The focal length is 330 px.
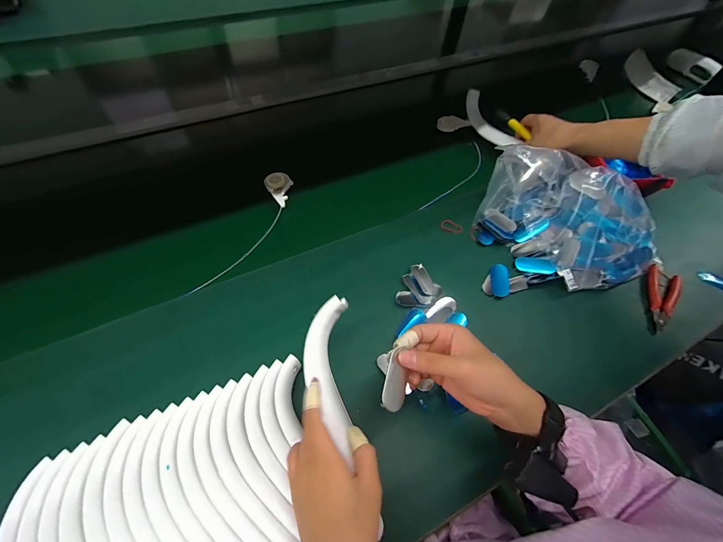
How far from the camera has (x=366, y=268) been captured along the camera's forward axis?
58.9 cm

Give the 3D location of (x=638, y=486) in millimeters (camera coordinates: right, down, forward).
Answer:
(262, 203, 313)

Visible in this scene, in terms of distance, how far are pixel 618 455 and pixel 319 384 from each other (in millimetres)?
299

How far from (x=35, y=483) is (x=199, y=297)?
24.7 cm

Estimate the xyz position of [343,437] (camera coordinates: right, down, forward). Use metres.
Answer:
(-0.018, 0.158, 0.315)

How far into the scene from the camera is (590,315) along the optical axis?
1.655ft

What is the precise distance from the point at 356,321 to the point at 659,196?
60.8 cm

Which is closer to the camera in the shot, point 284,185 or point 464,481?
point 464,481

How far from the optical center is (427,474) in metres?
0.419

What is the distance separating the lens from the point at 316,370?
12.93 inches

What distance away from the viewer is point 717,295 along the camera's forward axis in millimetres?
533

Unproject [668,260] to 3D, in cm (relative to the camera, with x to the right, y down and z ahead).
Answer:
(49.6, -1.7, 53.6)

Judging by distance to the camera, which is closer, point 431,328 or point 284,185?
point 431,328

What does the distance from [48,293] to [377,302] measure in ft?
4.946

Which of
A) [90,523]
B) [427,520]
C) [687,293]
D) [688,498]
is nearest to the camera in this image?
[688,498]

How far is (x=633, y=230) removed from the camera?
49.8 centimetres

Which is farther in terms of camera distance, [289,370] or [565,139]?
[565,139]

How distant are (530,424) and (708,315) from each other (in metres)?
0.453

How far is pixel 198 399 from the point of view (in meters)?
0.363

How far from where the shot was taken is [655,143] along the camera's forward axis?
1.540ft

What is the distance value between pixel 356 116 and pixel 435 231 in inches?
25.19

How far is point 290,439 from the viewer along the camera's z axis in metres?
0.340

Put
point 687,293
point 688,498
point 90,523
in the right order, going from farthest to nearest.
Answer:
1. point 687,293
2. point 90,523
3. point 688,498
